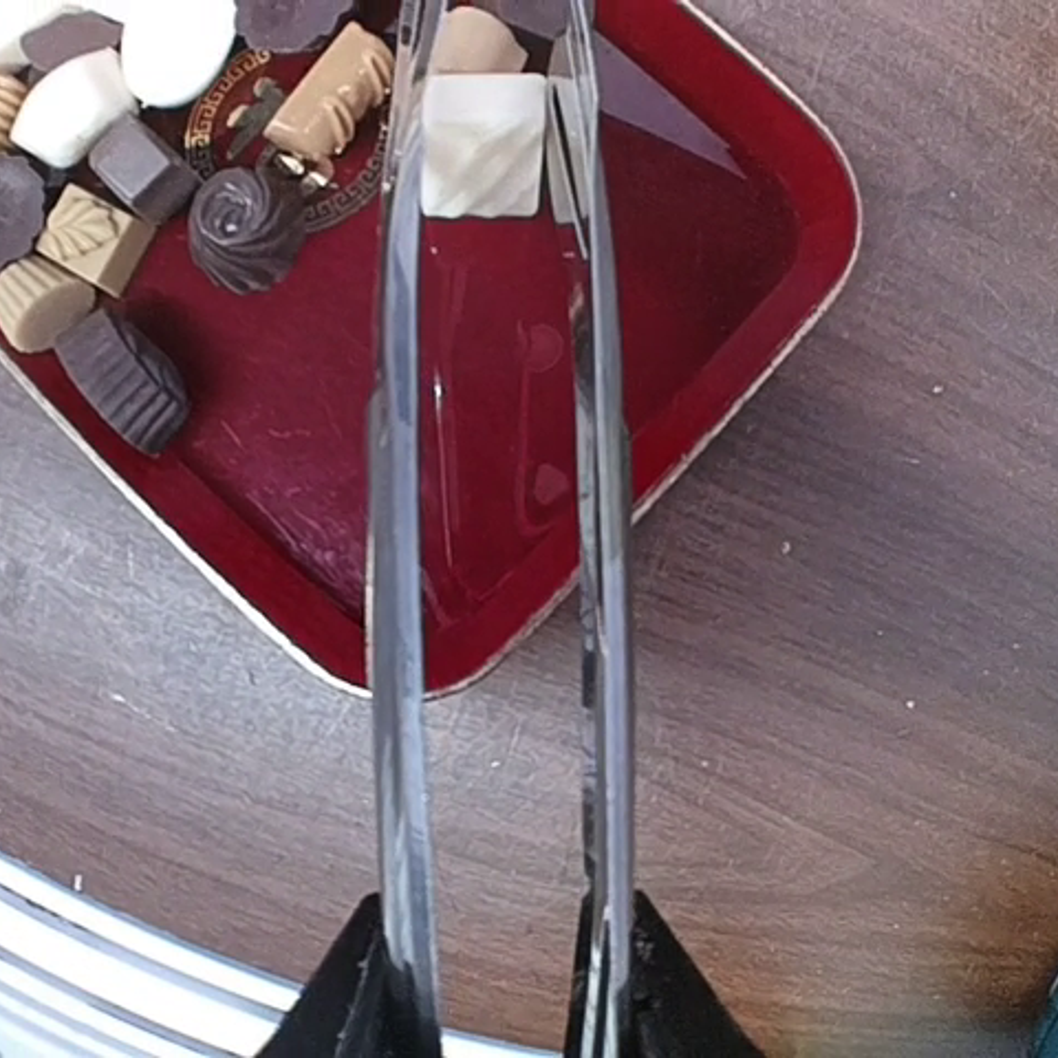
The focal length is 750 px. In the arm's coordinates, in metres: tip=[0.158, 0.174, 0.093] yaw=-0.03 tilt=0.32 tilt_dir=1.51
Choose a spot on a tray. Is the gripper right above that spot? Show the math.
Tray: at (748, 243)
Spot straight below the gripper: (501, 713)
Gap right in the image ~ 0.063 m
Gap up in the image ~ 0.113 m
Image right, in the arm's axes = (cos(yaw), sin(yaw)) = (cos(-0.03), sin(-0.03)) = (1.000, -0.030)
Image up, in the arm's axes = (-sin(yaw), cos(yaw)) = (0.030, 1.000)
Move = gap right * image right + gap up * image up = 0.063 * (1.000, -0.030) + 0.113 * (0.030, 1.000) = (0.066, 0.111) m
Target = tip + move = (0.158, 0.174) + (0.066, 0.111) = (0.224, 0.285) m
Length of the move = sqrt(0.066**2 + 0.111**2) = 0.129 m
Lined up (within 0.02 m)? 0.129 >= 0.02, so no
